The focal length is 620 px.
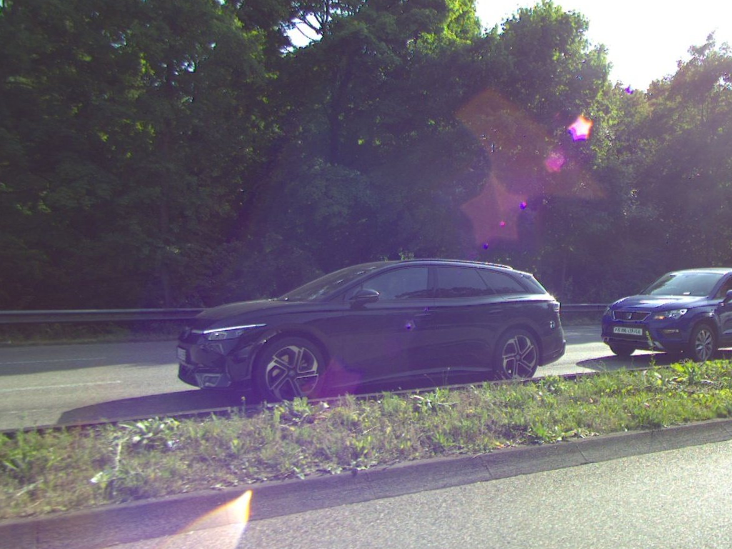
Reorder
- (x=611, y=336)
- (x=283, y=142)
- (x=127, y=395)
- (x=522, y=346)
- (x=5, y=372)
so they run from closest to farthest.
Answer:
1. (x=127, y=395)
2. (x=522, y=346)
3. (x=5, y=372)
4. (x=611, y=336)
5. (x=283, y=142)

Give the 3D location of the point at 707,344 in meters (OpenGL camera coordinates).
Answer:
(5.70, -1.13, -9.62)

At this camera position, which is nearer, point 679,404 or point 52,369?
point 679,404

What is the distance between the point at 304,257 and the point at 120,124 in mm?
7104

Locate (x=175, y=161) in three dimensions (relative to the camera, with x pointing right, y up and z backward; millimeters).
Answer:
(-5775, 3369, -19982)

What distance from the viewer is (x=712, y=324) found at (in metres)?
9.76

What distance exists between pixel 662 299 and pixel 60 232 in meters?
17.1

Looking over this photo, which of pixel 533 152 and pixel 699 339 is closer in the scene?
pixel 699 339

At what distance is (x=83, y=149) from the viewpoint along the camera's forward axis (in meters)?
19.8

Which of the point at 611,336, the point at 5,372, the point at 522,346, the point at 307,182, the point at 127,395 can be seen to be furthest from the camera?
the point at 307,182

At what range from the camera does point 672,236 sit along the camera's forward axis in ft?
110

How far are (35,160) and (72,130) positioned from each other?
1857 mm

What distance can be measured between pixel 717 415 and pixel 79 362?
9430 mm

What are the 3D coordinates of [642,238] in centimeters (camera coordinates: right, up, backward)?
(1784, 225, -3792)

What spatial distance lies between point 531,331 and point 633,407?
2099mm

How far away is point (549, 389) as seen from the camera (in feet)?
21.6

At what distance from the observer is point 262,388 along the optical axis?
6278 mm

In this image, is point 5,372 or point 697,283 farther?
point 697,283

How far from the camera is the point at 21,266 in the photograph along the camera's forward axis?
28.6 m

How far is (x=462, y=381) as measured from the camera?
766cm

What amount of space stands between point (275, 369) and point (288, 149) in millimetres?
17907

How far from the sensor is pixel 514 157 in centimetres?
2334

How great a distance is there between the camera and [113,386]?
25.3 ft
